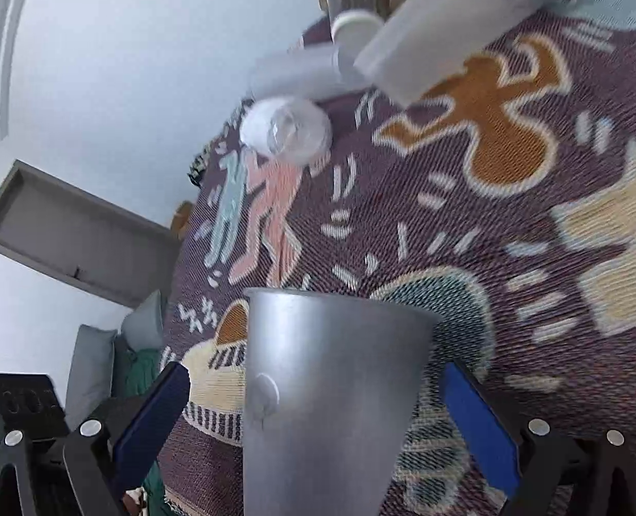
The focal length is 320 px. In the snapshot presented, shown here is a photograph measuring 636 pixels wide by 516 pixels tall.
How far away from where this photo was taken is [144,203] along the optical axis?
2.611 m

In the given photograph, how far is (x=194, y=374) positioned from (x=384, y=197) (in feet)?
0.908

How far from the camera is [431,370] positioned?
0.461ft

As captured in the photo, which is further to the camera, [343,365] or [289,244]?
[289,244]

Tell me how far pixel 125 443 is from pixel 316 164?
0.280 m

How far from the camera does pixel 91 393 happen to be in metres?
1.460

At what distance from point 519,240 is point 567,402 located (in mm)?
78

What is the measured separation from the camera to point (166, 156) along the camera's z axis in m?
2.160

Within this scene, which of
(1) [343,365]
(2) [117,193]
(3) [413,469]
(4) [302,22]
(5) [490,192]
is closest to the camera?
(1) [343,365]

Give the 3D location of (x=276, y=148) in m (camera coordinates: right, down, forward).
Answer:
(-0.037, -0.100, 0.277)

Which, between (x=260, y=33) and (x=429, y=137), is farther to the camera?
(x=260, y=33)

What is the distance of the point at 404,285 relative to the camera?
173 millimetres

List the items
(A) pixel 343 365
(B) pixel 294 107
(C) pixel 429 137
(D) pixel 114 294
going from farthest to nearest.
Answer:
(D) pixel 114 294 > (B) pixel 294 107 > (C) pixel 429 137 > (A) pixel 343 365

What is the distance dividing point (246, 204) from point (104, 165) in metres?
2.542

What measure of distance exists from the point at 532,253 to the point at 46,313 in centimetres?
263.4

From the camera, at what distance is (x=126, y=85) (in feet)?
5.181

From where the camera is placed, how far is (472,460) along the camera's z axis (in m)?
0.105

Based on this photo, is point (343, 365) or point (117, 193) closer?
point (343, 365)

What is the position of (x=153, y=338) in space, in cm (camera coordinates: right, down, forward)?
(-89.2, 43.0, 151.6)

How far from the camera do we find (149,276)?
8.285 feet

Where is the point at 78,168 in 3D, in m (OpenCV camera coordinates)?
(-2.094, -0.812, 2.124)

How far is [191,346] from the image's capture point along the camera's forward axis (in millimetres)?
352

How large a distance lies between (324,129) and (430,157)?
0.125 meters
